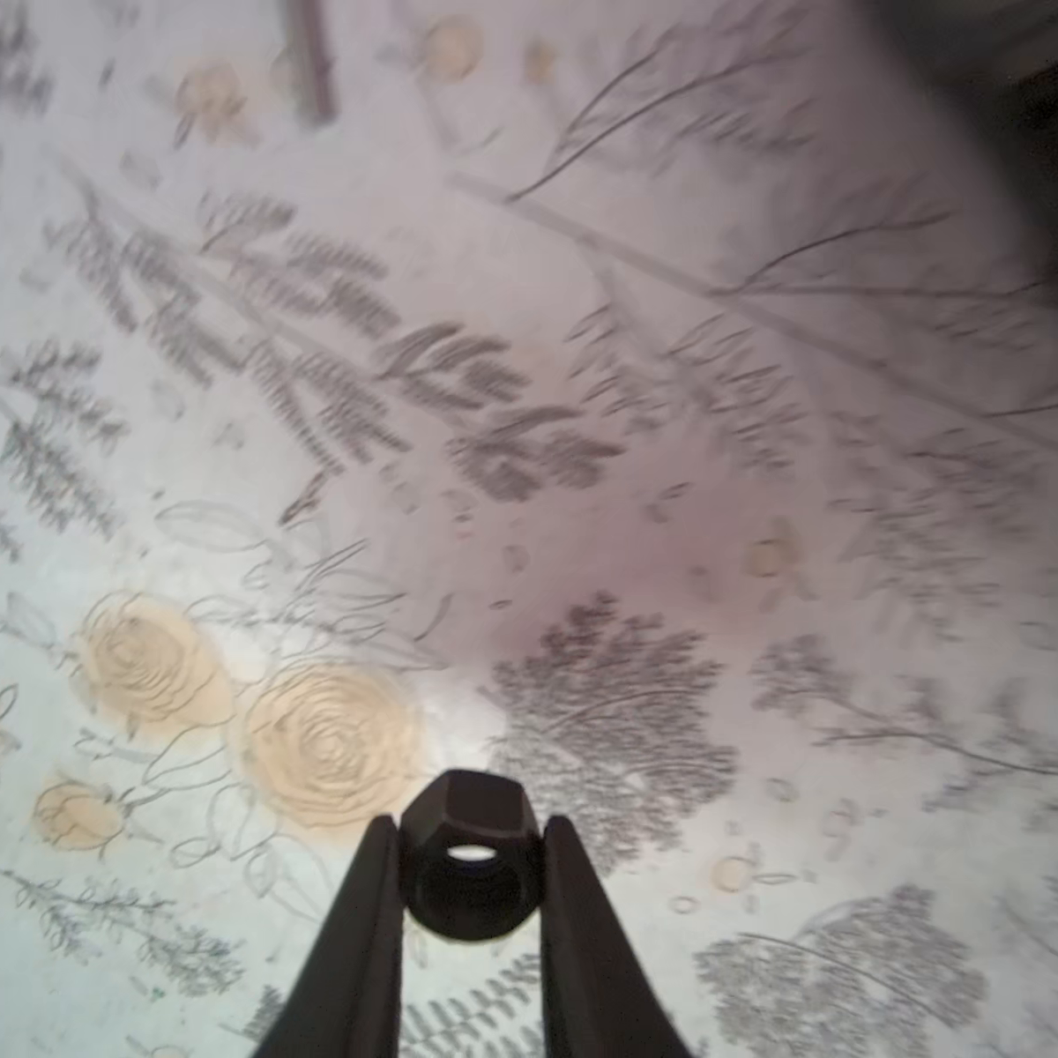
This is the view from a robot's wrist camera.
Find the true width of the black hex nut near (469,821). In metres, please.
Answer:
0.020
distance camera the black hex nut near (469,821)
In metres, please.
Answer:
0.083
